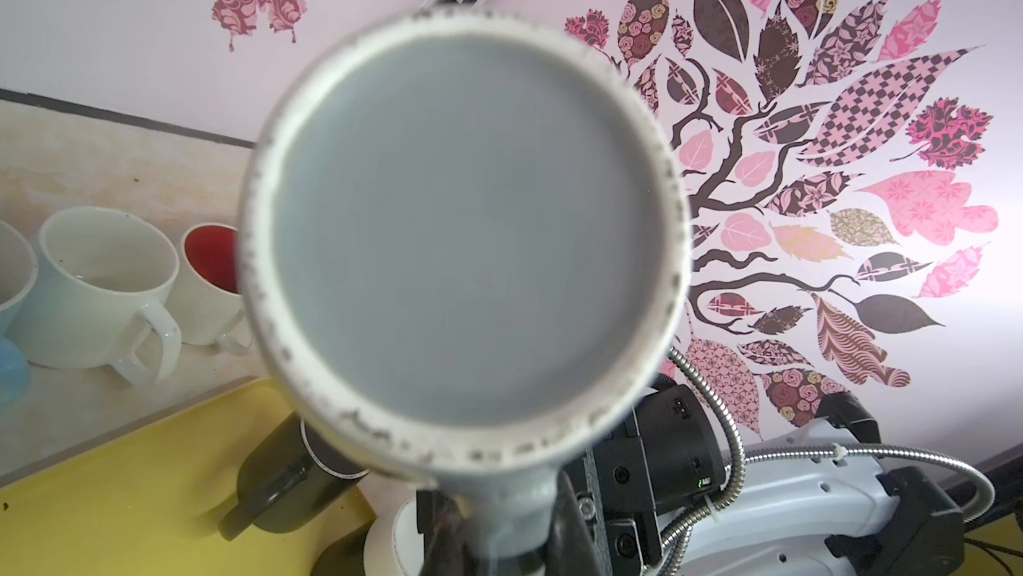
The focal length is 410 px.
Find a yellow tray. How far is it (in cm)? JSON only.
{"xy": [86, 560], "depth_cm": 26.5}
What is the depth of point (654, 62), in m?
0.67
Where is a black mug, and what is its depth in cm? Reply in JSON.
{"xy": [296, 473], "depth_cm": 31.5}
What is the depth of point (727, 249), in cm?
65.3
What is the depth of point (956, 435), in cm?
56.2
